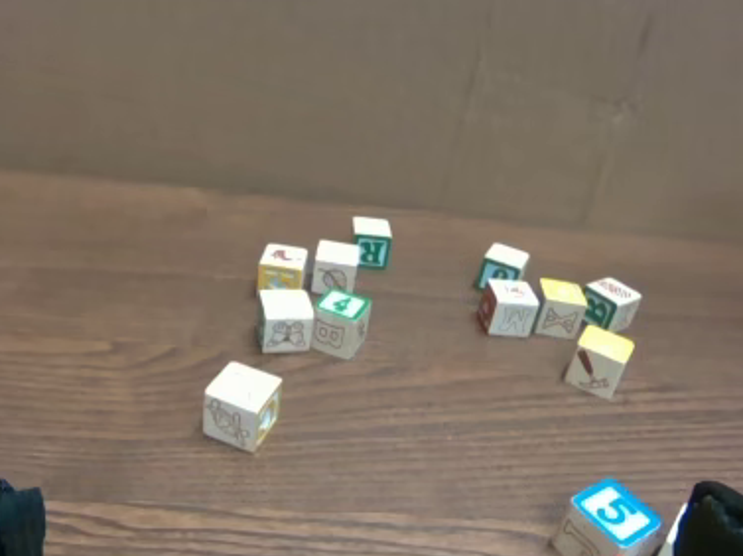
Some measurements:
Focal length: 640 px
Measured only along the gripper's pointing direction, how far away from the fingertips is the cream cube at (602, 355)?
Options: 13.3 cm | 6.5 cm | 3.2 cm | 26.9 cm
26.9 cm
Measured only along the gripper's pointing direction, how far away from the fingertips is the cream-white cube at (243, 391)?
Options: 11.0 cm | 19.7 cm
19.7 cm
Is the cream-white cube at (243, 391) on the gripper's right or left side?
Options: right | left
left
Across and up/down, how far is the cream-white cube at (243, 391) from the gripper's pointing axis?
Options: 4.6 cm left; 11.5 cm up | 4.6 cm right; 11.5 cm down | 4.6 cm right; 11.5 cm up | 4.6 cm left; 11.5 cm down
4.6 cm left; 11.5 cm down
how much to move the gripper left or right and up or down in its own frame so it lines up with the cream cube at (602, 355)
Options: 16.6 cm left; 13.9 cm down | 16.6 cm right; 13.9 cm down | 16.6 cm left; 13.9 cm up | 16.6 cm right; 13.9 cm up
16.6 cm right; 13.9 cm down
